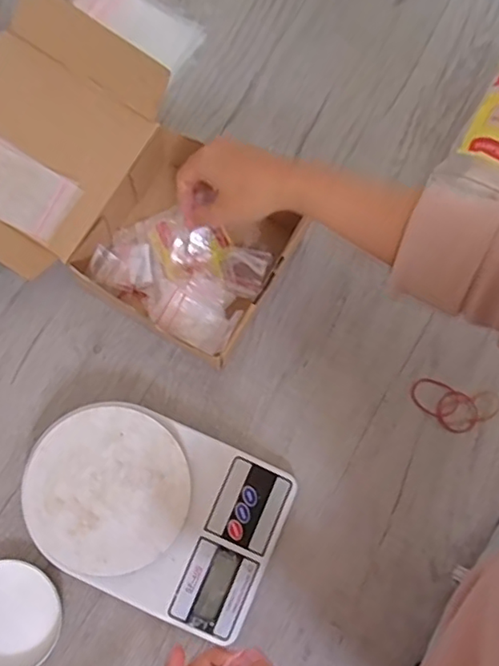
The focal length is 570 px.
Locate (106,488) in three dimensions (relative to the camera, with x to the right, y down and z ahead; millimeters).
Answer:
(-117, 128, 445)

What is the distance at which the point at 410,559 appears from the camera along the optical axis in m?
0.49

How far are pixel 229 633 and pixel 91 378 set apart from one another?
0.820 feet

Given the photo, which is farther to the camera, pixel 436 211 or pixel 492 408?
pixel 492 408

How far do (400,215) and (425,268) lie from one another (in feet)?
0.14

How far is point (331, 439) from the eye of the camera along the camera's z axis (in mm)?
511

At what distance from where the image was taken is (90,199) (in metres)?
0.50

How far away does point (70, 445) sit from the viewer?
45.3cm

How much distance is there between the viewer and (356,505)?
0.50m

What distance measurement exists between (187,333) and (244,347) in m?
0.06

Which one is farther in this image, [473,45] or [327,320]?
[473,45]

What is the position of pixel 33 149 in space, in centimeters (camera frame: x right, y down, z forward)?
(-19.2, -16.0, 50.1)

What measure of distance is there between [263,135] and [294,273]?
0.498ft

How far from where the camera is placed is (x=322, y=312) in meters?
0.55

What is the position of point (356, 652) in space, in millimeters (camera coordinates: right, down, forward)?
(88, 267, 460)

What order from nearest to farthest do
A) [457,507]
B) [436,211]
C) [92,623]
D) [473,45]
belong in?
1. [436,211]
2. [92,623]
3. [457,507]
4. [473,45]

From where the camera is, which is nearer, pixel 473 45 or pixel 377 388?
pixel 377 388

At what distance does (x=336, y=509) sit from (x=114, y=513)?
0.19 metres

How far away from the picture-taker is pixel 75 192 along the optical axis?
49.6cm

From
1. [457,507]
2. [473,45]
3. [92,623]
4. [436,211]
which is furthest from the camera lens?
[473,45]

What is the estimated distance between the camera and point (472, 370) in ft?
1.77

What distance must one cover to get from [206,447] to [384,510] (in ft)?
0.55

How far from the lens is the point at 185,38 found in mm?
629
